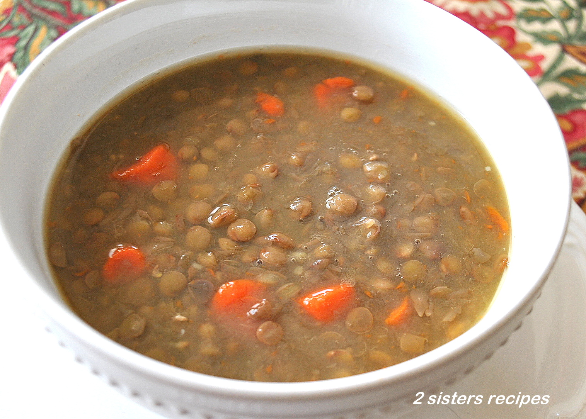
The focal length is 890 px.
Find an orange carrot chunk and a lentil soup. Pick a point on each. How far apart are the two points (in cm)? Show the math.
Orange carrot chunk: pixel (150, 168), depth ~ 23.6 cm
Lentil soup: pixel (278, 219), depth ~ 22.7 cm
Gap across the image ~ 3.7 cm
Depth gap = 23.6 - 22.7 = 0.9 cm
Straight-line distance = sqrt(gap across the image**2 + depth gap**2) = sqrt(3.7**2 + 0.9**2) = 3.8 cm
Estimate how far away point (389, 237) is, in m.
0.226
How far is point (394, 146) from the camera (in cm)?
24.6
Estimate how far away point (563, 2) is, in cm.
34.0
